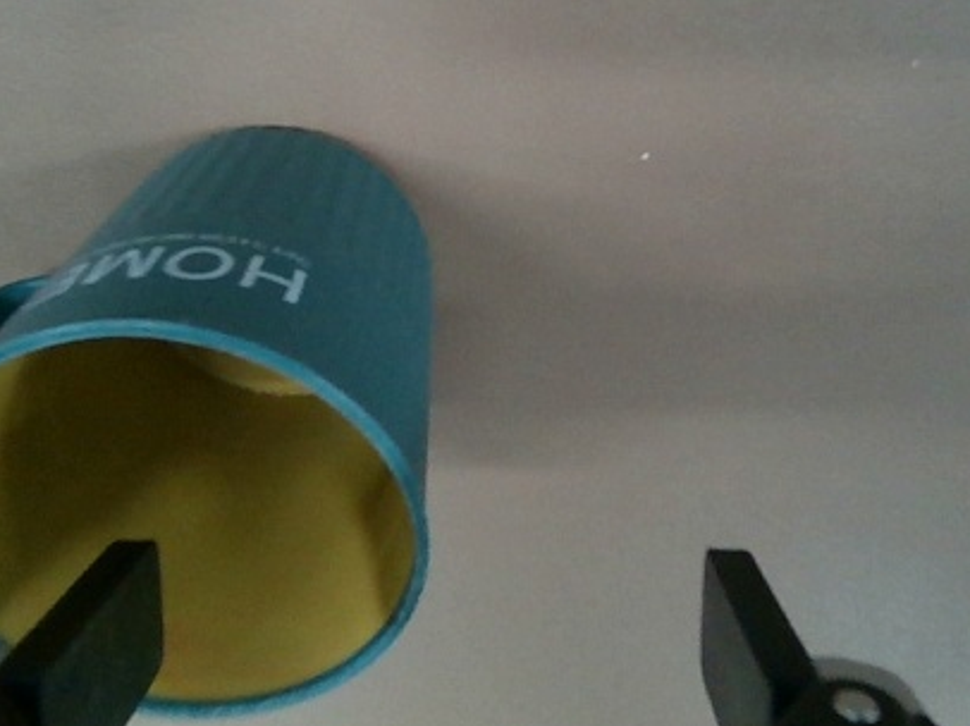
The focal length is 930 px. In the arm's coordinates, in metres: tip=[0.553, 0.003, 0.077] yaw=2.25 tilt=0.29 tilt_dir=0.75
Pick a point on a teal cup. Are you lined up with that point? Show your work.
Teal cup: pixel (204, 388)
Going straight down, the gripper lands at: (448, 335)
Gap right in the image ≈ -0.063 m
Gap up in the image ≈ -0.011 m
Image right, in the arm's axes = (cos(yaw), sin(yaw)) = (cos(2.25), sin(2.25)) = (-0.628, 0.778)
Image up, in the arm's axes = (-sin(yaw), cos(yaw)) = (-0.778, -0.628)
Move = gap right × image right + gap up × image up = -0.063 × (-0.628, 0.778) + (-0.011) × (-0.778, -0.628) = (0.048, -0.042) m
Goal = tip + move = (0.553, 0.003) + (0.048, -0.042) = (0.601, -0.039) m
Length of the move = √(0.048² + (-0.042)²) = 0.064 m
Lined up (within 0.02 m)? 0.064 ≥ 0.02, so no
